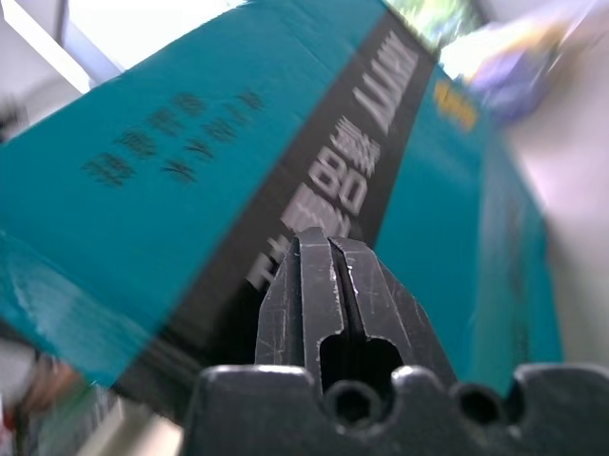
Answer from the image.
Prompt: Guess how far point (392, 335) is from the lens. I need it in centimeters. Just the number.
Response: 6.3

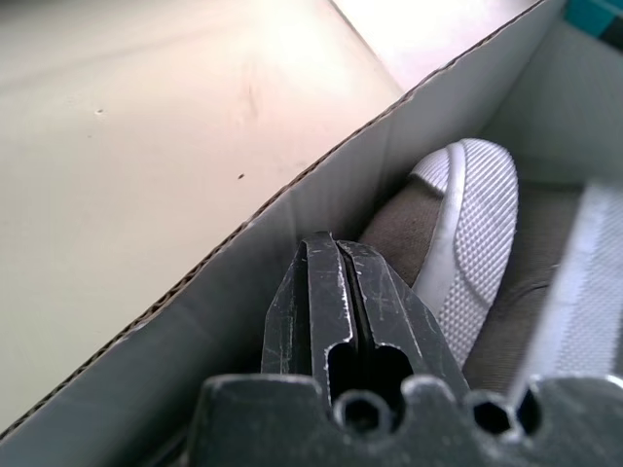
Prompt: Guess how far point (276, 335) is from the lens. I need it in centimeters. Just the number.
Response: 6.4

